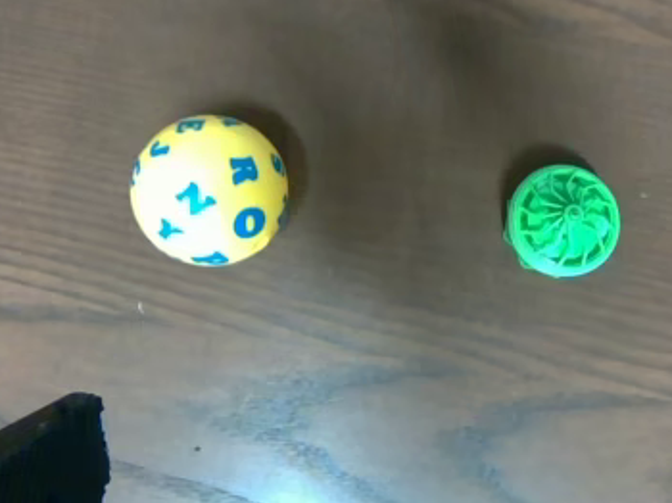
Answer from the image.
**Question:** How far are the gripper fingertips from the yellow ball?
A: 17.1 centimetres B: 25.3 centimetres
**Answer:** A

